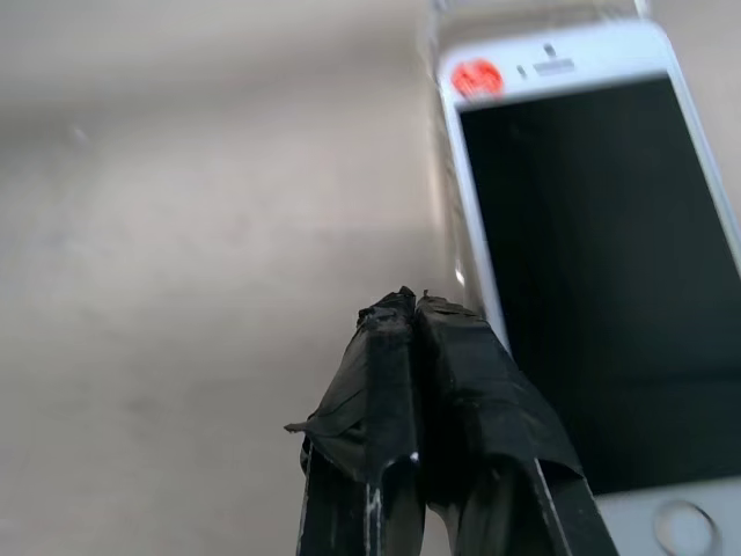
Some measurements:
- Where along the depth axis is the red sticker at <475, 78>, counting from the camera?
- About 119 mm
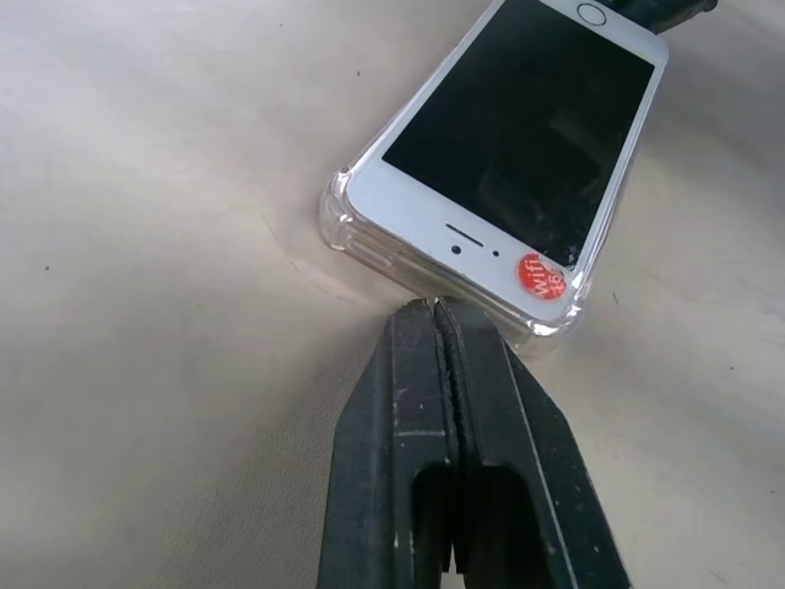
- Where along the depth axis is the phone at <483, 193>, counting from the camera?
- About 111 mm
